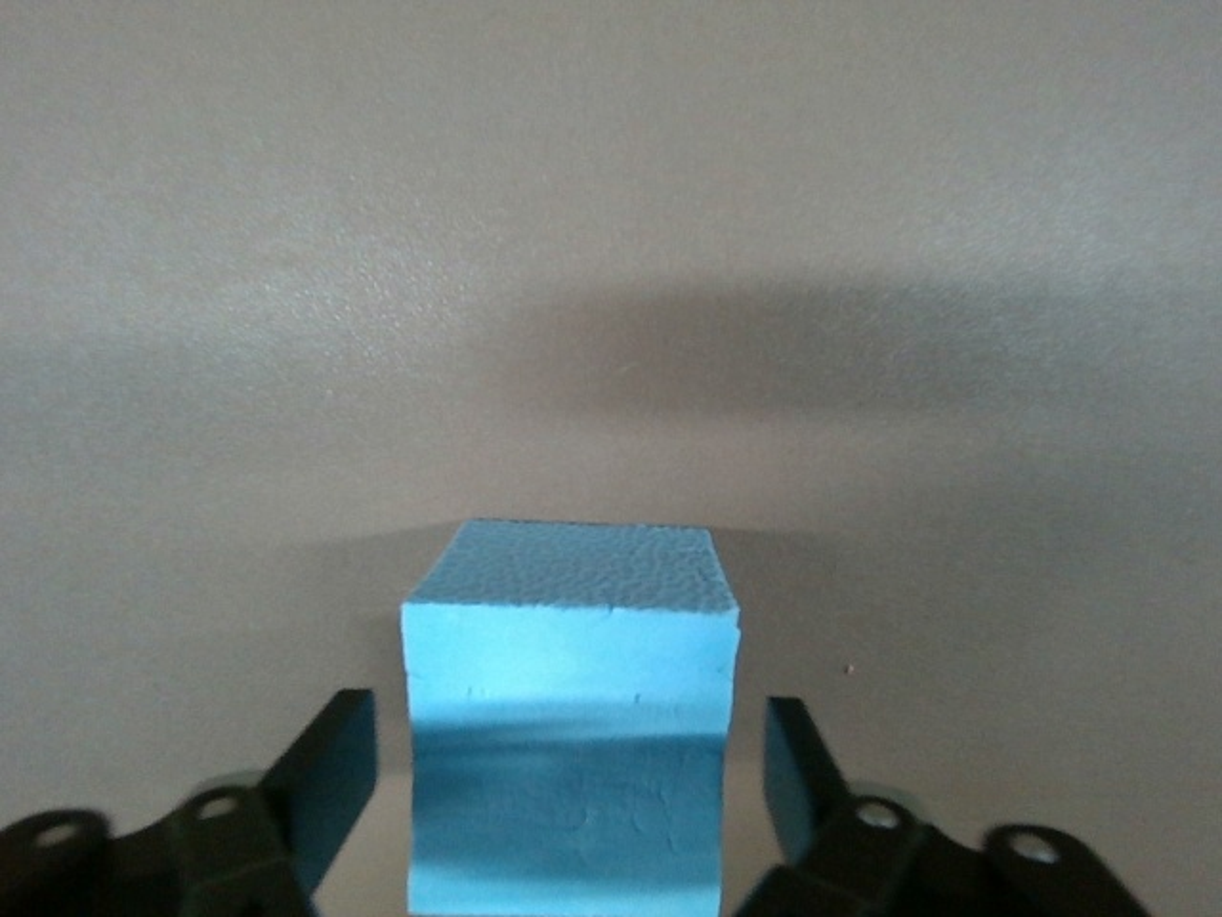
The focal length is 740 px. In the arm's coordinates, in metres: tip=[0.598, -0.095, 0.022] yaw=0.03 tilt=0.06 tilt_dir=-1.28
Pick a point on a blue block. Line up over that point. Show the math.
Blue block: at (569, 707)
Where the gripper would land: (570, 746)
Gap right in the image ~ 0.002 m
Gap up in the image ~ 0.028 m
Image right, in the arm's axes = (cos(yaw), sin(yaw)) = (cos(0.03), sin(0.03)) = (1.000, 0.030)
Image up, in the arm's axes = (-sin(yaw), cos(yaw)) = (-0.030, 1.000)
Move = gap right * image right + gap up * image up = 0.002 * (1.000, 0.030) + 0.028 * (-0.030, 1.000) = (0.001, 0.028) m
Target = tip + move = (0.598, -0.095) + (0.001, 0.028) = (0.599, -0.067) m
Length of the move = sqrt(0.001**2 + 0.028**2) = 0.028 m
Lined up already (within 0.02 m)? 0.028 >= 0.02, so no
